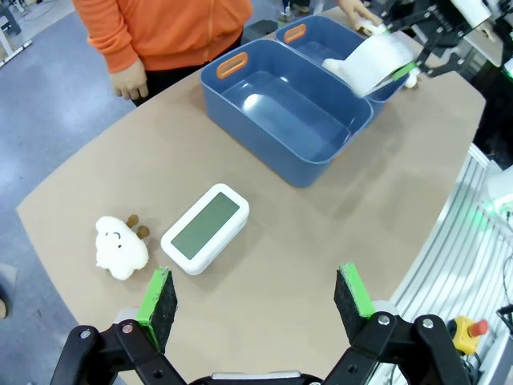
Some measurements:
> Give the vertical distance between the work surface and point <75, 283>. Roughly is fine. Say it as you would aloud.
Zero centimetres.
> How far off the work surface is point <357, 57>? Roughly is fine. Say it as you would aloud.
Twenty-five centimetres.
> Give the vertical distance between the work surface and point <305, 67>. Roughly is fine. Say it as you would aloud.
Eight centimetres.
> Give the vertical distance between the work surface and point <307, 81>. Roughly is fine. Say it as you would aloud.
Five centimetres.
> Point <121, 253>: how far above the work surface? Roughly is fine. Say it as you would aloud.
Four centimetres.
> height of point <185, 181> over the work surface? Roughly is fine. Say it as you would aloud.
Zero centimetres.
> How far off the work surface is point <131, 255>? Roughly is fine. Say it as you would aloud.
Four centimetres.
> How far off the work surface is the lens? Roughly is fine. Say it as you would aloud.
Forty-four centimetres.
